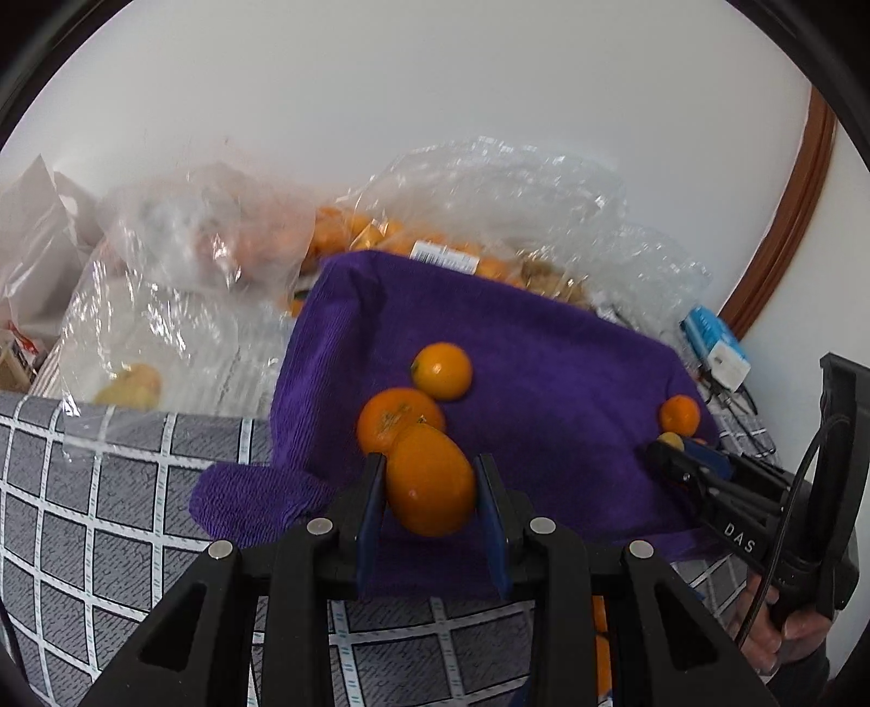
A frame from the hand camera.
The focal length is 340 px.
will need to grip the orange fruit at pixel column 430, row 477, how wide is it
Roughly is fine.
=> roughly 0.03 m
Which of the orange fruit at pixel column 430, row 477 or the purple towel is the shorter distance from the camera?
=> the orange fruit
